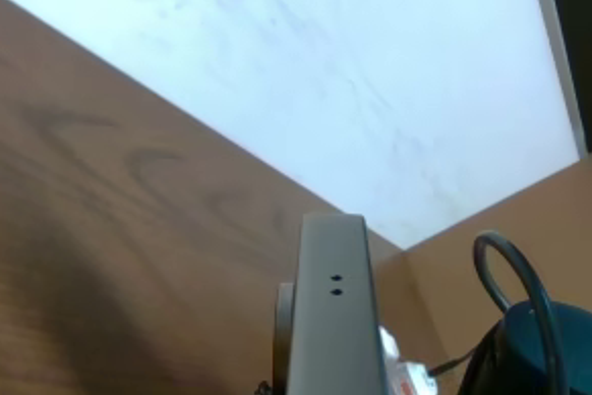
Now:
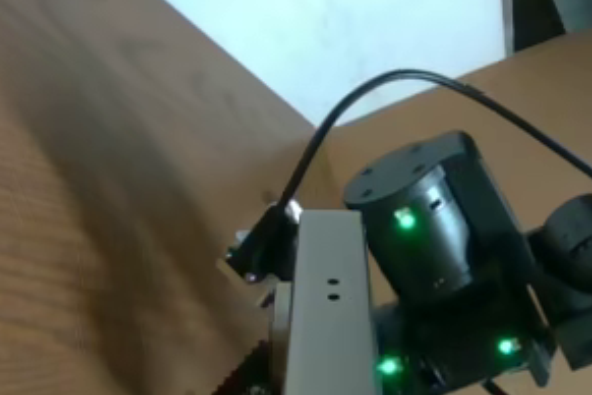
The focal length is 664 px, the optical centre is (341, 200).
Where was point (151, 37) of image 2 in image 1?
[233, 184]
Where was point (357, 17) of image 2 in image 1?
[425, 139]
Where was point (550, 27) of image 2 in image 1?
out of view
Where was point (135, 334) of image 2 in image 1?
out of view
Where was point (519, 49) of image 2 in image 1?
out of view
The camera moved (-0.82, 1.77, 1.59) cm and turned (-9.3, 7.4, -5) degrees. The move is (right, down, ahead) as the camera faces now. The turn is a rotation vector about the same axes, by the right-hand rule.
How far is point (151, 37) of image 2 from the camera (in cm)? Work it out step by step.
Match in image 1: (233, 184)
Lens distortion: small
Without the rotation = (233, 184) rotated by (9.3, -7.4, 5) degrees = (146, 59)
Parallax in y = 59 − 37 = 22 px
Pixels from centre = 59 − 200 = -141 px
Depth = (focal length × move down − pixels from centre × move ahead) ÷ parallax = (664 × 1.77 − (-141) × 1.59) ÷ 22 = (1175.28 − (-224.19)) ÷ 22 = 1399.47 ÷ 22 = 63.6 cm
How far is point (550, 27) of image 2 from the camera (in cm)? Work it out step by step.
Match in image 1: out of view, so can't triangulate
Depth ≈ 114.8 cm
